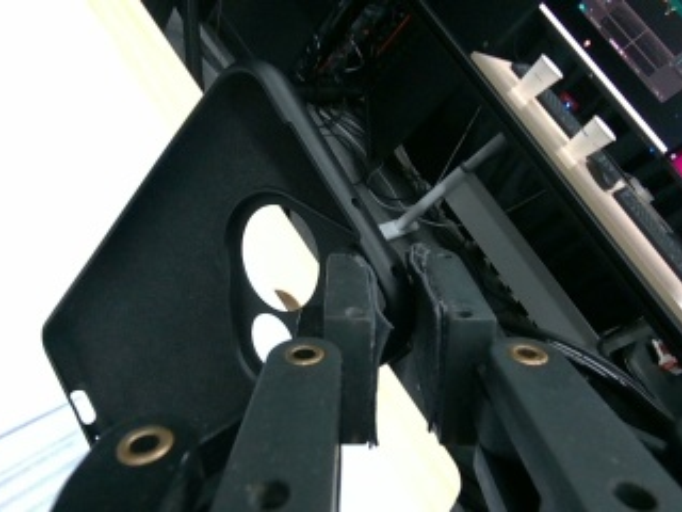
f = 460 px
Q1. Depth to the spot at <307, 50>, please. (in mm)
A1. 1656 mm

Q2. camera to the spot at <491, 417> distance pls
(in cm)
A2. 7.2 cm

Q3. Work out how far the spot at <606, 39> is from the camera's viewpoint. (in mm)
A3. 1271 mm

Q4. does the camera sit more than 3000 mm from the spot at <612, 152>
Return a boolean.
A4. false

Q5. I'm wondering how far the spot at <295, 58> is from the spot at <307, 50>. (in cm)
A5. 7.4 cm

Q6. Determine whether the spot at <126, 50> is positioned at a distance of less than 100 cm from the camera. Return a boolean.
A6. true

